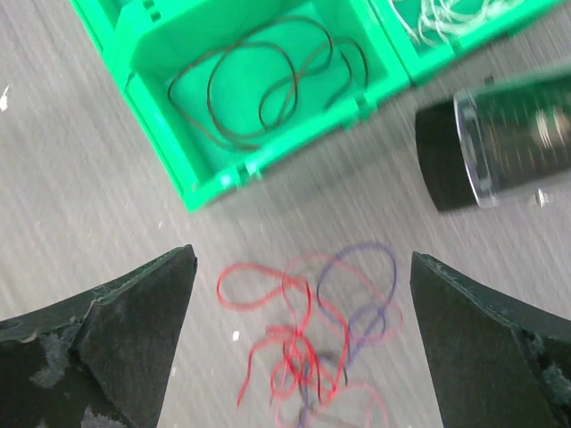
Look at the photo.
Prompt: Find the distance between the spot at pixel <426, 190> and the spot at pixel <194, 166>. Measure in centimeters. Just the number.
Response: 19.1

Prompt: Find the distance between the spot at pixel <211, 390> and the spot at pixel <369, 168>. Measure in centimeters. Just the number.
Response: 23.5

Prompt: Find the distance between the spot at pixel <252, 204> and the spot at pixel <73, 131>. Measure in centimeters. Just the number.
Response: 16.2

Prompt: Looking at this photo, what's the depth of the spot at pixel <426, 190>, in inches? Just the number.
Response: 12.7

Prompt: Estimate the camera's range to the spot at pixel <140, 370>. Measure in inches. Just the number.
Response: 4.2

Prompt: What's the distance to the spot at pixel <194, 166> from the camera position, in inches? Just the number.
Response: 11.7

